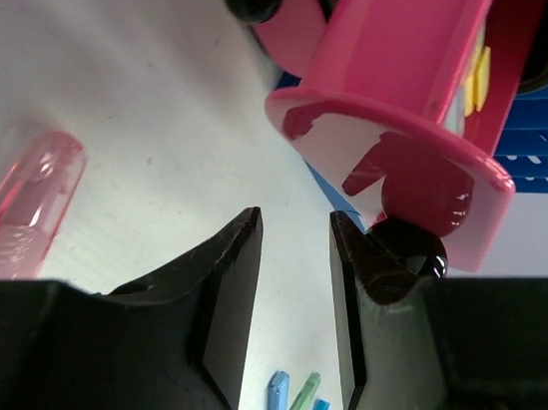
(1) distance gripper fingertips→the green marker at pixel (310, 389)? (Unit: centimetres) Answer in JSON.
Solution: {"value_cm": 43.9}
